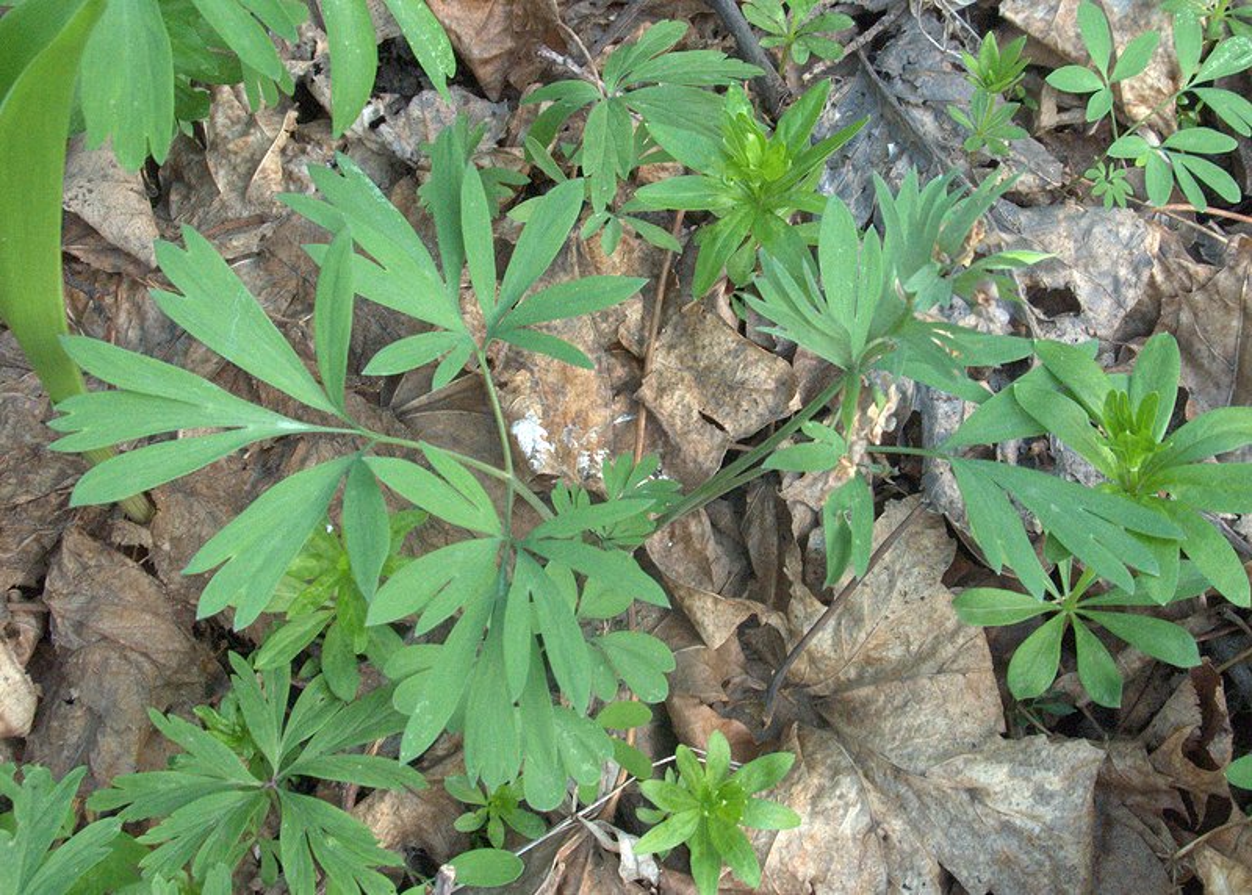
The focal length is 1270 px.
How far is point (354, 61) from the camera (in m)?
0.171
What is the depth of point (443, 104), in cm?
25.5
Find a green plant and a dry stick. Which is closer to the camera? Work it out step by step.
Green plant: at (448, 579), depth ≈ 17.0 cm
Dry stick: at (656, 330), depth ≈ 23.6 cm
Comparison: 17.0 < 23.6
Answer: green plant
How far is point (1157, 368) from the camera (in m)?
0.178
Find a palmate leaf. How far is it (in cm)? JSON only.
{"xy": [1079, 518], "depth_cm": 16.7}
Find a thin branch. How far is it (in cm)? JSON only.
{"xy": [833, 611], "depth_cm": 21.7}
